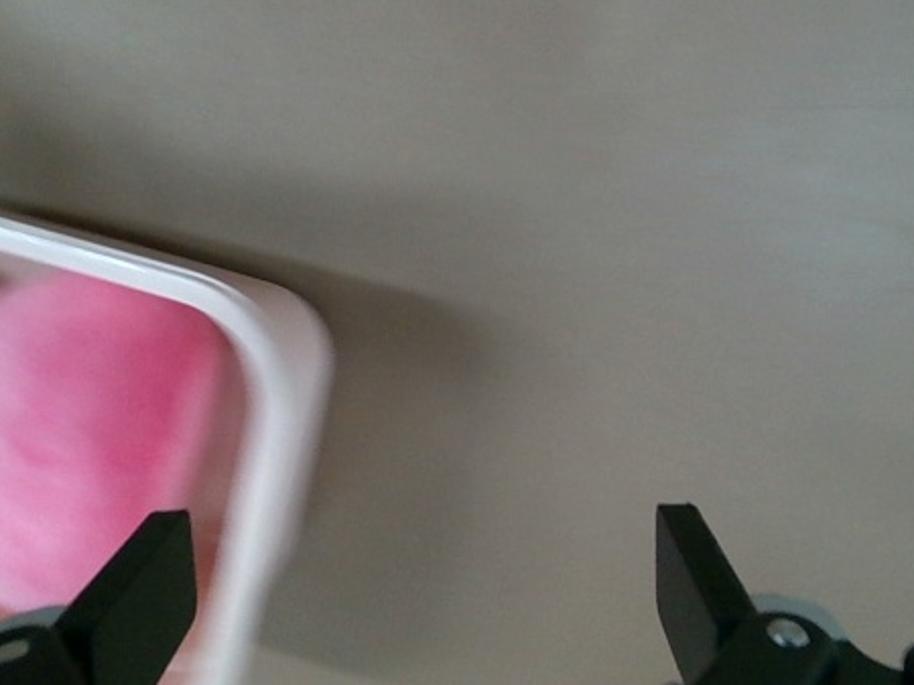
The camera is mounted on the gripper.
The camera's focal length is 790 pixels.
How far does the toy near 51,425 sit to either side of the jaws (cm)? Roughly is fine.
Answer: 21 cm left
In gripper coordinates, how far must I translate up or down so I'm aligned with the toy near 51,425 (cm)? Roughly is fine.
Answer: 7 cm down
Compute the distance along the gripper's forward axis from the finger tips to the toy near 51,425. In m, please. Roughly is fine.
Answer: 0.23 m
